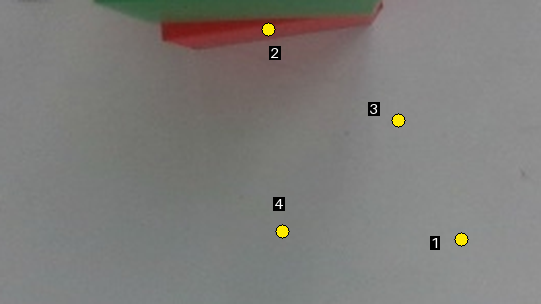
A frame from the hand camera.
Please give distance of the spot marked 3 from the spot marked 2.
1.8 inches
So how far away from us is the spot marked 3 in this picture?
10.4 inches
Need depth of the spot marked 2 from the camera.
10.0 inches
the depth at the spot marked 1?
10.5 inches
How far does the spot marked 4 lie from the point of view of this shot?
10.7 inches
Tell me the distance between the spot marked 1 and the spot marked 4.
2.0 inches
